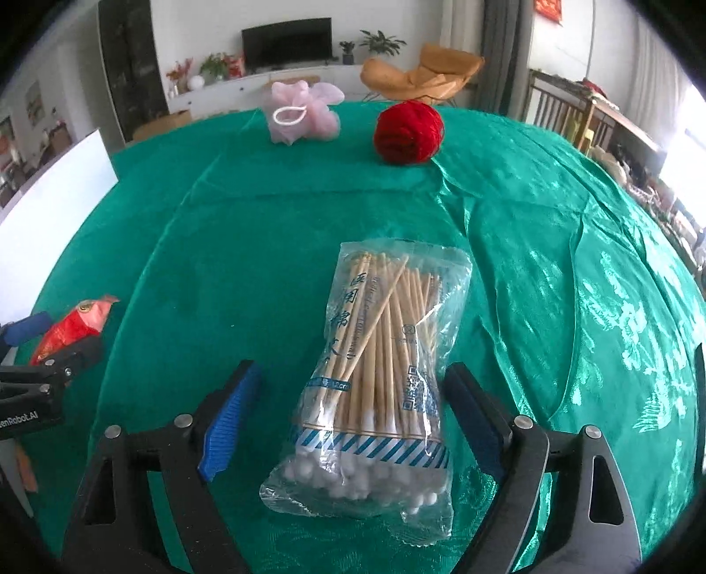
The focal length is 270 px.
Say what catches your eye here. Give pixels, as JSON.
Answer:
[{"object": "pink mesh bath pouf", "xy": [302, 113]}]

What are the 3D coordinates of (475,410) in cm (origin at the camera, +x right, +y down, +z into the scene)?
(4.2, 3.9, 7.9)

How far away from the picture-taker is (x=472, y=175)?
0.775 feet

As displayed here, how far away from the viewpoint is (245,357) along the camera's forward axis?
12.4cm

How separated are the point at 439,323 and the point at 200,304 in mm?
131

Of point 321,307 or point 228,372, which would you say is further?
point 321,307

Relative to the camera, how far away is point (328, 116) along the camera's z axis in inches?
10.17

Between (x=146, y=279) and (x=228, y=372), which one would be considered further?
(x=146, y=279)

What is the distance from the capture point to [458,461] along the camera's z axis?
0.09 m

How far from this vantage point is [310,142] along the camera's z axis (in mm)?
284

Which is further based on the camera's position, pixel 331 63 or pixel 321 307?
pixel 331 63

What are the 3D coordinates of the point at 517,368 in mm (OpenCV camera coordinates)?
(86, 38, 117)

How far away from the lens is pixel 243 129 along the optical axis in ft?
1.10

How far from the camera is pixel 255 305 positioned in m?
0.14

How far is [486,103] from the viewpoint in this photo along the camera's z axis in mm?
1828

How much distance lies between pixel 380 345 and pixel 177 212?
22.2cm

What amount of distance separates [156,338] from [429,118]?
28.5cm

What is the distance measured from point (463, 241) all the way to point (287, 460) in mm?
167
